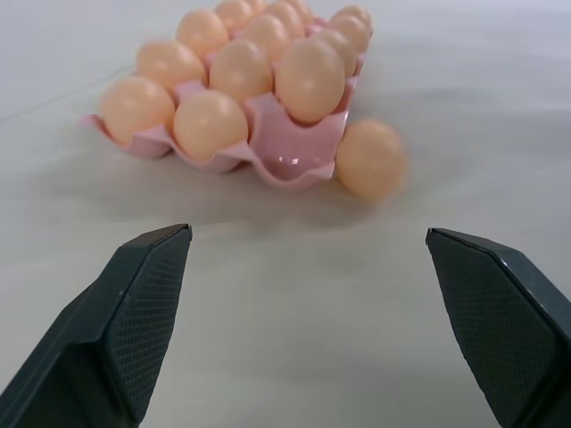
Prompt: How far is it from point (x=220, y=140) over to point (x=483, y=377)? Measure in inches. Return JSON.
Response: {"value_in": 5.4}

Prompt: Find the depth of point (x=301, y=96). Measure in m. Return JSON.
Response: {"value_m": 0.179}

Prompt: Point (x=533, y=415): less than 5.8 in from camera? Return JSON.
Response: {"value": true}

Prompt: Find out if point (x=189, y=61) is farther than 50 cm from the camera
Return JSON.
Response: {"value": false}

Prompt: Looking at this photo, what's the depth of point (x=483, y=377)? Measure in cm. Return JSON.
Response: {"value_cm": 7.5}

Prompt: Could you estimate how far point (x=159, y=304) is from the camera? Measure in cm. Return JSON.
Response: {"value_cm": 7.6}

